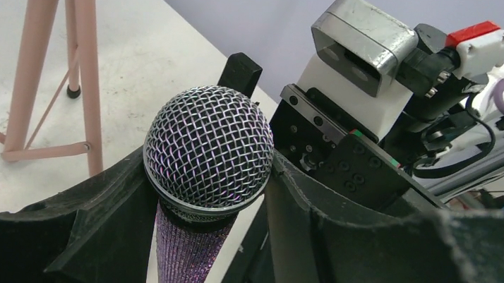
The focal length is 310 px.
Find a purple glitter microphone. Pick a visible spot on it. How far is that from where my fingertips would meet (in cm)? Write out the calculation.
Where the fingertips would meet: pixel (210, 152), depth ≈ 14.9 cm
Purple glitter microphone: pixel (208, 147), depth ≈ 9.9 cm
Forward = object depth - fingertip depth = 9.9 - 14.9 = -5.0 cm
Right of the fingertips ≈ 0.1 cm
Down from the fingertips ≈ -0.7 cm
Straight-line distance = √(forward² + right² + down²) = √((-5.0)² + 0.1² + (-0.7)²) = 5.0 cm
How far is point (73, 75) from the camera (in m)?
0.417
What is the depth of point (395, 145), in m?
0.245
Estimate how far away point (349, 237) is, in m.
0.047
